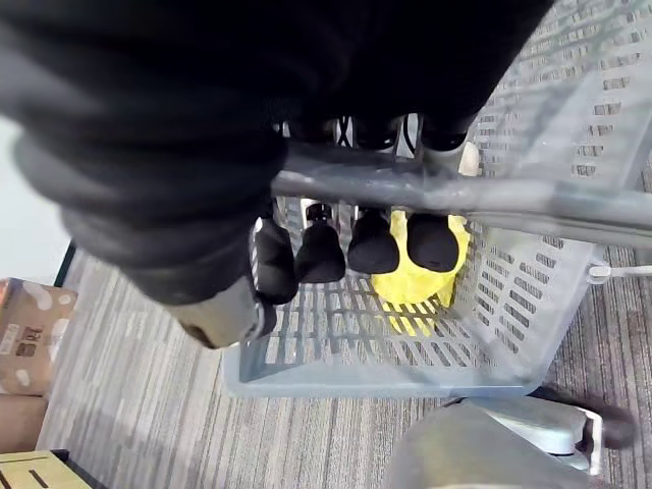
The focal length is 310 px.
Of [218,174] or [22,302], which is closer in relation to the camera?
[218,174]

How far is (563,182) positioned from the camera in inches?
3.91

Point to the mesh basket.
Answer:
(529, 305)

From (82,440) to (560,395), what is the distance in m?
1.436

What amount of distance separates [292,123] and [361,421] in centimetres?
68.6

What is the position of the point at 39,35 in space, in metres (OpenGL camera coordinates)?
(-0.033, 0.026, -0.035)

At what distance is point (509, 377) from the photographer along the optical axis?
0.266 m

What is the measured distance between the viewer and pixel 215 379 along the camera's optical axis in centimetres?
89.2

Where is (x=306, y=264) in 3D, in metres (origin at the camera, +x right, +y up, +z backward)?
(-0.005, -0.003, -0.131)

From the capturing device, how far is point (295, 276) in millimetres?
128

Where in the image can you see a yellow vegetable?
(422, 286)

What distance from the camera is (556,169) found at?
0.234 m

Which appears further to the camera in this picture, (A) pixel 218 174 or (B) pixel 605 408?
(B) pixel 605 408

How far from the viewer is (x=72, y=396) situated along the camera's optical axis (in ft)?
4.003

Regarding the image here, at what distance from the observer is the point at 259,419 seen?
778 mm

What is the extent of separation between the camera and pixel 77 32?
0.116 feet

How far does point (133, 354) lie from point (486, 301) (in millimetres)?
1210

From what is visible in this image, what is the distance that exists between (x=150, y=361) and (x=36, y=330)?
2.395 feet

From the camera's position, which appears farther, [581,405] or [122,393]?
[122,393]
